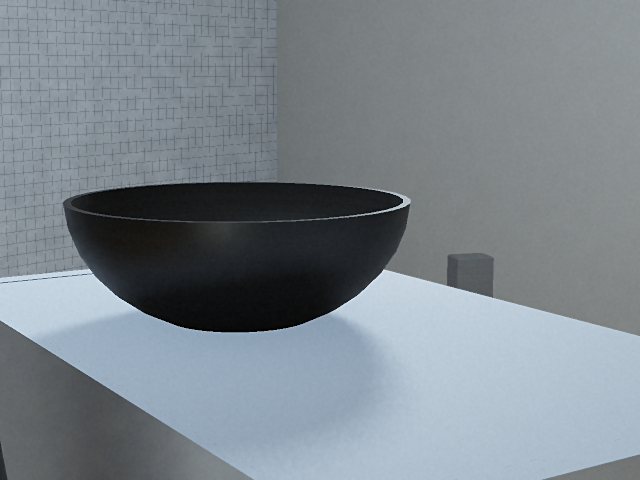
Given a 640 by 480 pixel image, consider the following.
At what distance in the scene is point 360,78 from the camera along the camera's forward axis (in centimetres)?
397.6

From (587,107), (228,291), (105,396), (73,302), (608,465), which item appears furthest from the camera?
(587,107)

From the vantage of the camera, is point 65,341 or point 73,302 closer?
point 65,341

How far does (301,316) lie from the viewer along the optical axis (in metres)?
0.43

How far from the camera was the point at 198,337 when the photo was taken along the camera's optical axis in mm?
433

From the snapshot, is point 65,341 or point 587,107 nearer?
point 65,341

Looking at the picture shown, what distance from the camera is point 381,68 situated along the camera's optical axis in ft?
12.85

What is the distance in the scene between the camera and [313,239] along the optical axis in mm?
404

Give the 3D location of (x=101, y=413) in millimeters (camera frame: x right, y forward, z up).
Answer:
(-72, 372, -57)

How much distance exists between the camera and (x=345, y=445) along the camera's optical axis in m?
0.31

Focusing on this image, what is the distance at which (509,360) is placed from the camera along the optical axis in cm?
40.1

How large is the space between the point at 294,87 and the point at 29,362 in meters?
3.78

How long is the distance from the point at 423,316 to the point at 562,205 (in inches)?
124.73

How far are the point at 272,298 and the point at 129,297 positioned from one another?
5.8cm

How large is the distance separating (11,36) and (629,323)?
79.71 inches

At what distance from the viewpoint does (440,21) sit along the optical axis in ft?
12.30

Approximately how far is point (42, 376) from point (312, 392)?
11.7 centimetres

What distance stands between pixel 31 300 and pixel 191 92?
3425 mm

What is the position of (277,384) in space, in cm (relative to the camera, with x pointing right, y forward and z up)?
(-1.4, 37.0, -4.7)

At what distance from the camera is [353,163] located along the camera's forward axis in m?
4.04

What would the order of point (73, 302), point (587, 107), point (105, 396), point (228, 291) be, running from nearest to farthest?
1. point (105, 396)
2. point (228, 291)
3. point (73, 302)
4. point (587, 107)

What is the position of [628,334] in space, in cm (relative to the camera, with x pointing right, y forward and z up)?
(11.9, 44.0, -3.7)

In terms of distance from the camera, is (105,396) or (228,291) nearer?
(105,396)
